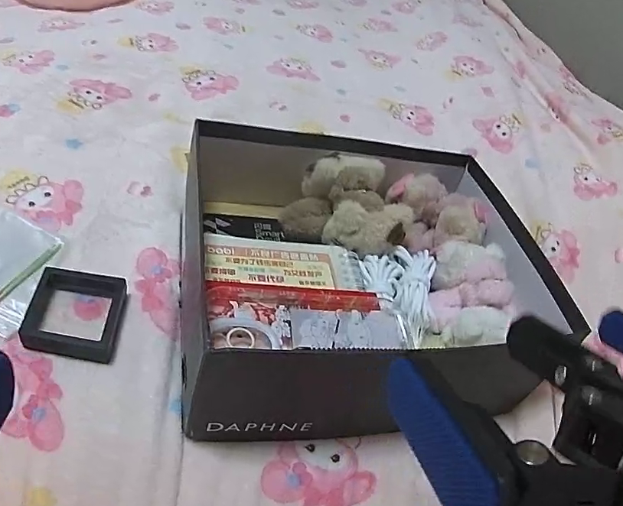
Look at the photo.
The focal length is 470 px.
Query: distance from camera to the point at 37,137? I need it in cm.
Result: 44.9 cm
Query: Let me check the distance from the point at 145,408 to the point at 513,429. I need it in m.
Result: 0.313 m
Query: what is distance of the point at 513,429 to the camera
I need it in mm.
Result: 377 mm
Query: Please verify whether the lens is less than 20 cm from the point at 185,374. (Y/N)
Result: N
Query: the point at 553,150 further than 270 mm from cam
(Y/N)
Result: Y
